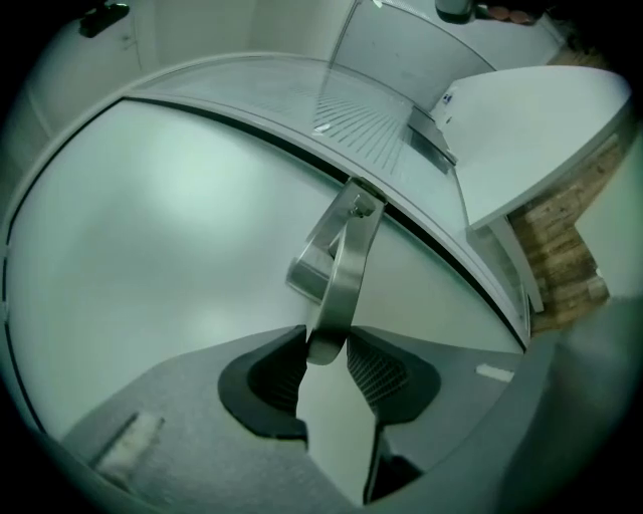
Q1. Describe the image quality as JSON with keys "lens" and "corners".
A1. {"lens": "fisheye distortion", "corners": "dark"}

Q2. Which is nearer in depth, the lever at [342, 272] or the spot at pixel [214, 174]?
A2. The lever at [342, 272].

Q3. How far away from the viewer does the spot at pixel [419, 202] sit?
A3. Approx. 23.5 cm.

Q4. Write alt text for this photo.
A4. Fisheye view of a gripper with black fingers reaching towards a metal lever handle on a pale door.

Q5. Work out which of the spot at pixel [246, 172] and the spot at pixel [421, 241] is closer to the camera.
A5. The spot at pixel [246, 172].

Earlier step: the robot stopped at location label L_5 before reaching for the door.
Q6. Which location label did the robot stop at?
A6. The robot stopped at location label L_5.

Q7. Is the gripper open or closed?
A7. The gripper is partly open, with a visible gap between its two black fingers.

